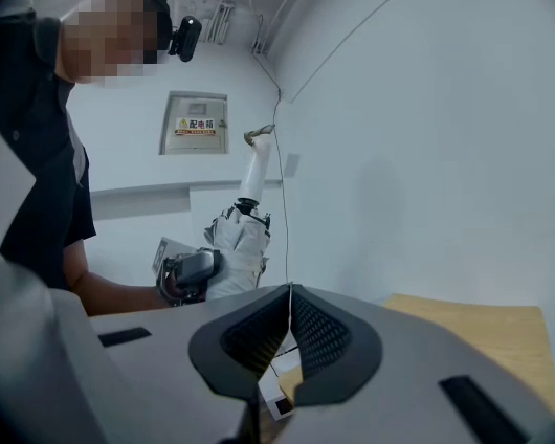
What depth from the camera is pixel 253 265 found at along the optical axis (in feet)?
0.568

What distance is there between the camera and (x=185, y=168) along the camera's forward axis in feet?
3.008

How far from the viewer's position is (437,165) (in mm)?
374

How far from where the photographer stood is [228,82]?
1.053 m

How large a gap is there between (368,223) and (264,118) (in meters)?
1.122

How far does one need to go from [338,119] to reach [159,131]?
3.768 ft

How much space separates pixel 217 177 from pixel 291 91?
0.920m

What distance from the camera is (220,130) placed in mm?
1052

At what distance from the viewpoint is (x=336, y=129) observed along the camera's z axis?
0.760m

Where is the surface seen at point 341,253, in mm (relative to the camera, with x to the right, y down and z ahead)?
(371, 190, 866)

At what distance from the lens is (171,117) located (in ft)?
2.993

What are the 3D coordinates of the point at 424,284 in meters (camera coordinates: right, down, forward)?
(0.582, 0.266, 0.462)

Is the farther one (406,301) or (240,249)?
(406,301)

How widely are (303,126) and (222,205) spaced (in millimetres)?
797

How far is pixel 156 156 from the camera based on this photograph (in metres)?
0.846

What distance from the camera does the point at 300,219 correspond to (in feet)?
3.933

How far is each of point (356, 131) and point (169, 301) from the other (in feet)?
2.975

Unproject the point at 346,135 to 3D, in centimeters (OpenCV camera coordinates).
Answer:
(35.6, -45.7, 71.4)

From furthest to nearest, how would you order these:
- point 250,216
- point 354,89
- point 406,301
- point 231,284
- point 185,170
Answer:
point 185,170
point 354,89
point 406,301
point 250,216
point 231,284

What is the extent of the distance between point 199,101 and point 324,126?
0.989 m

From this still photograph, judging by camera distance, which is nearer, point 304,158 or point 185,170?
point 185,170

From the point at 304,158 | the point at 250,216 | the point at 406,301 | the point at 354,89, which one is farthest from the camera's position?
the point at 304,158

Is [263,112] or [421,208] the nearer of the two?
[421,208]
